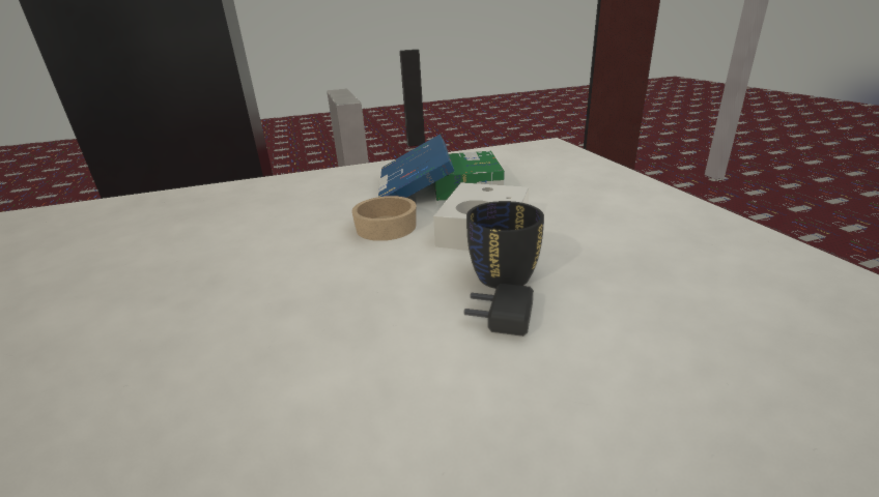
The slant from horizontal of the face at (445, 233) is 90°.
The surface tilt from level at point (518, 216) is 88°.
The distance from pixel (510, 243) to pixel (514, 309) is 0.046 m.
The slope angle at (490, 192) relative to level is 4°.
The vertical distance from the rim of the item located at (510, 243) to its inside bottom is 0.046 m.
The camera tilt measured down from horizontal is 28°.
